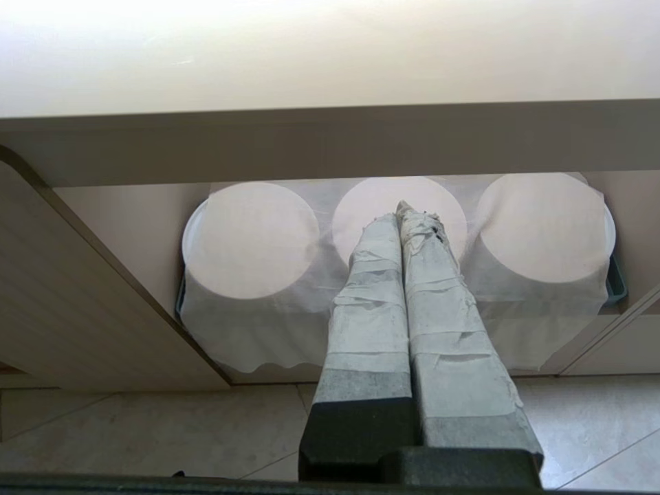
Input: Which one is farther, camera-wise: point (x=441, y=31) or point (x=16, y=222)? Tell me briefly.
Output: Between point (x=441, y=31) and point (x=16, y=222), the object deeper in the scene is point (x=16, y=222).
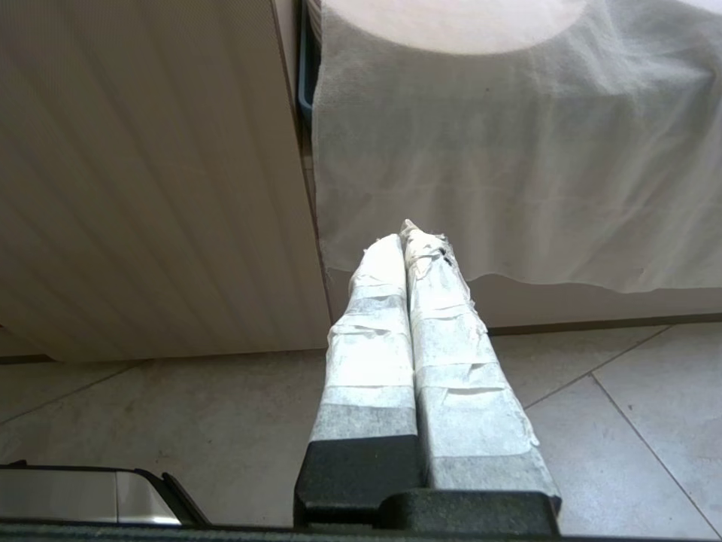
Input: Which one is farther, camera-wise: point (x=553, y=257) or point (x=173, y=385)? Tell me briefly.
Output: Between point (x=553, y=257) and point (x=173, y=385), the object deeper in the scene is point (x=173, y=385).
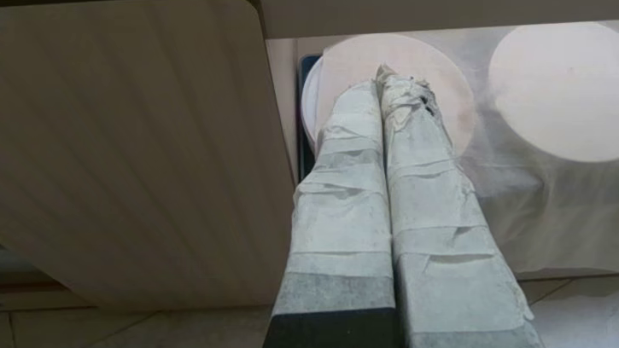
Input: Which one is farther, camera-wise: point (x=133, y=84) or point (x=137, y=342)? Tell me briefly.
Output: Between point (x=133, y=84) and point (x=137, y=342), the object deeper in the scene is point (x=137, y=342).
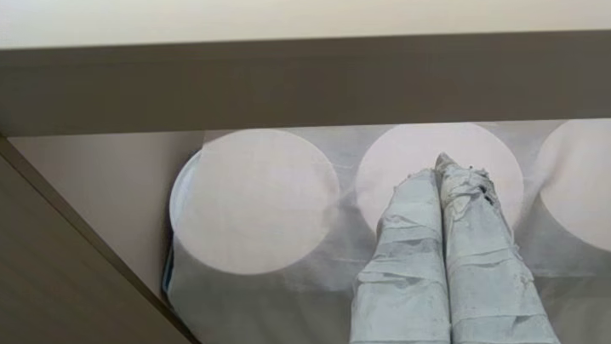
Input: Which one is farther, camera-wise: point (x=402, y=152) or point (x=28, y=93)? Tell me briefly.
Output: Between point (x=402, y=152) and point (x=28, y=93), the object deeper in the scene is point (x=402, y=152).
